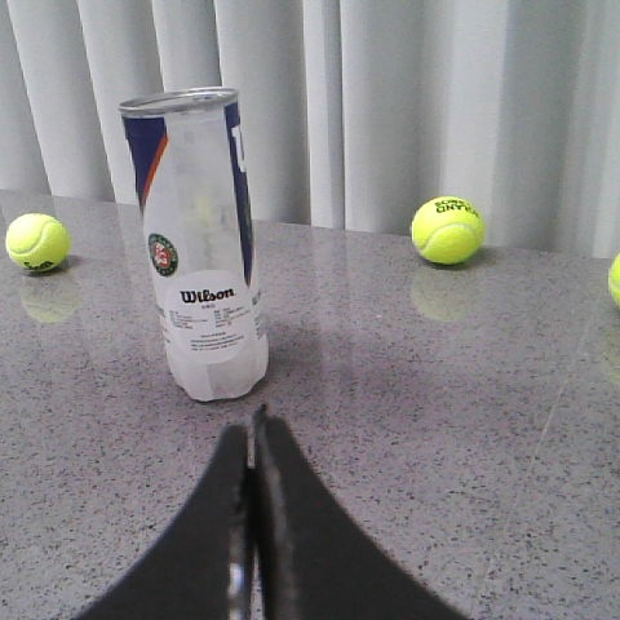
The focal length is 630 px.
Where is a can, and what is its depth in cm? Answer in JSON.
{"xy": [184, 134], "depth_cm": 36.3}
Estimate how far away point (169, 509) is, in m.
0.37
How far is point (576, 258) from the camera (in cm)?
62.8
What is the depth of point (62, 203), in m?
1.00
